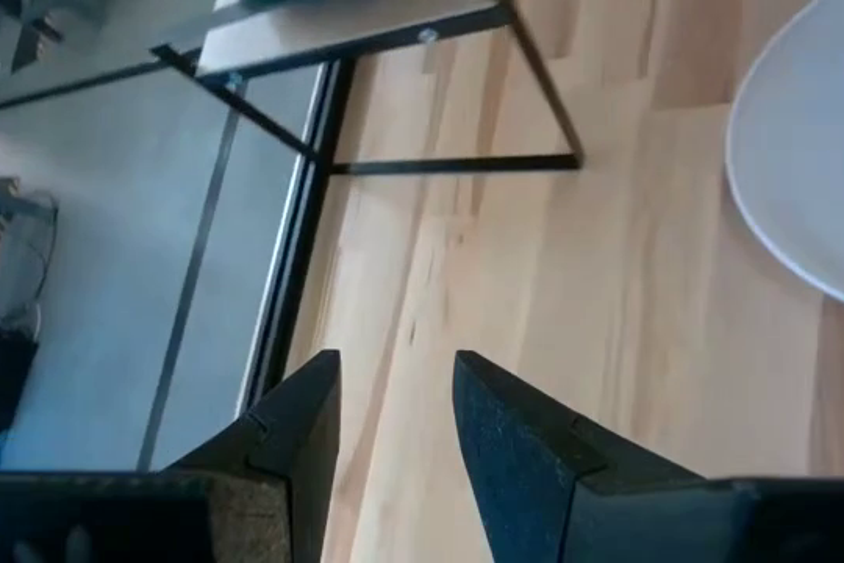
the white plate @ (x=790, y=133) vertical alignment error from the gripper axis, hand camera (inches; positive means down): -1.6
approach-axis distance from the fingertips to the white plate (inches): 6.7
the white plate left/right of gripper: right
